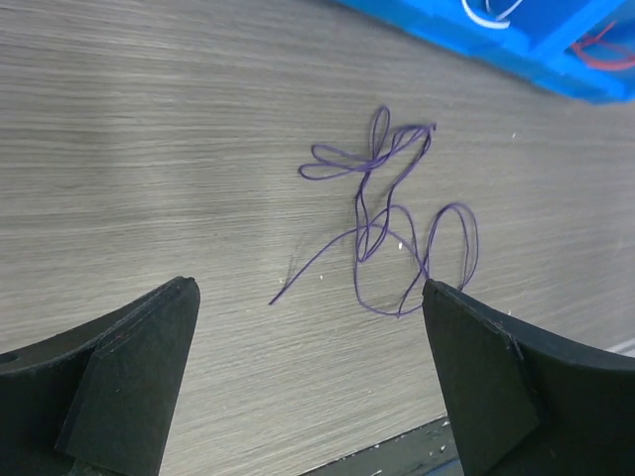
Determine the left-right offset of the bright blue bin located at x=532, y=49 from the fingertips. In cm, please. right 17.0
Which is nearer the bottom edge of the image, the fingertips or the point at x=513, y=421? the point at x=513, y=421
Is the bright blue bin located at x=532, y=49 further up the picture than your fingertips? yes
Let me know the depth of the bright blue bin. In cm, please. 29.6
